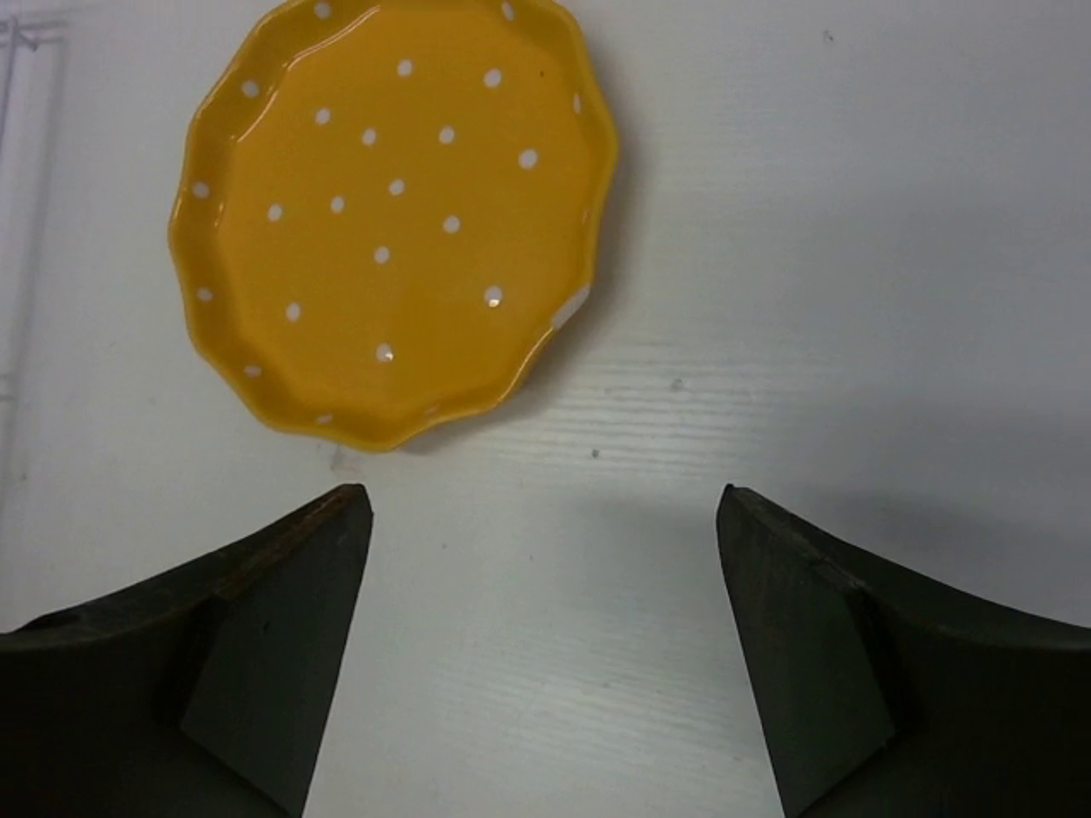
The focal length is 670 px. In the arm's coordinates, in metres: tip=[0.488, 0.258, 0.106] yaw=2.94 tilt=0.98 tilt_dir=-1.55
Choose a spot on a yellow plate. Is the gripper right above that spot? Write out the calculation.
Yellow plate: pixel (399, 161)
Spot straight below the gripper: (629, 487)
Error right in the image ≈ -0.087 m
Error up in the image ≈ 0.129 m
Image right, in the arm's axes = (cos(yaw), sin(yaw)) = (cos(2.94), sin(2.94)) = (-0.980, 0.200)
Image up, in the arm's axes = (-sin(yaw), cos(yaw)) = (-0.200, -0.980)
Move = error right × image right + error up × image up = -0.087 × (-0.980, 0.200) + 0.129 × (-0.200, -0.980) = (0.059, -0.144) m
Goal = tip + move = (0.488, 0.258) + (0.059, -0.144) = (0.547, 0.114) m
Length of the move = √(0.059² + (-0.144)²) = 0.156 m
Lined up (within 0.02 m)? 0.156 ≥ 0.02, so no
